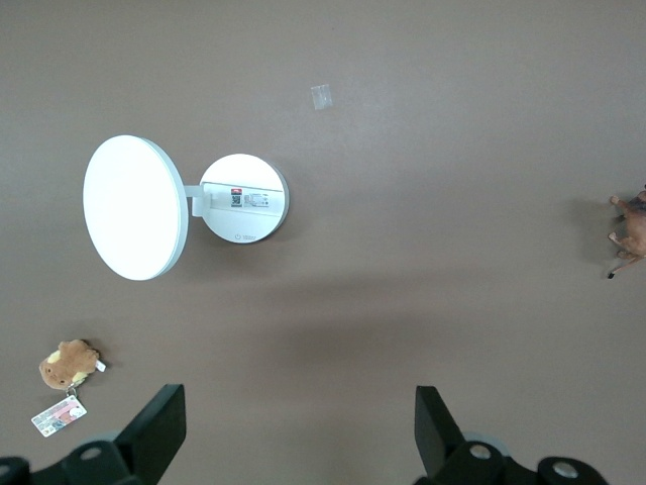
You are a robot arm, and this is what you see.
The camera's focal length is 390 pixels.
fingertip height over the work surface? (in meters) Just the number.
0.39
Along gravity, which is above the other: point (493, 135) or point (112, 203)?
point (112, 203)
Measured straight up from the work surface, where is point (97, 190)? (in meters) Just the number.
0.23
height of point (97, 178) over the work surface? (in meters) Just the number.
0.23
